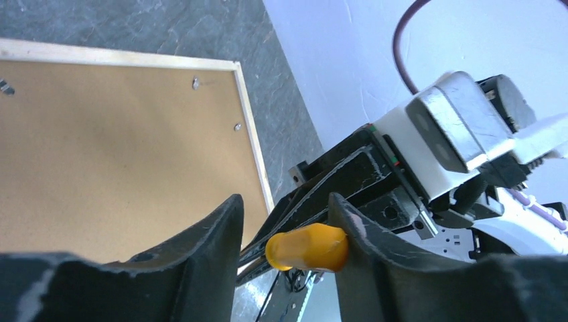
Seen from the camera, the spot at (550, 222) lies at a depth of 35.8 centimetres.
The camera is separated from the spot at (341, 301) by 11.4 centimetres.
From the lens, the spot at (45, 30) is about 28.9 centimetres away.
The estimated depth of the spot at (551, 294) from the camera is 3.1 centimetres.
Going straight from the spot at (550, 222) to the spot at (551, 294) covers 44.7 centimetres.
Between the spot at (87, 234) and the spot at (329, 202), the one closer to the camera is the spot at (329, 202).
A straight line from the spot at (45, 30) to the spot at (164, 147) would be 16.9 centimetres long.
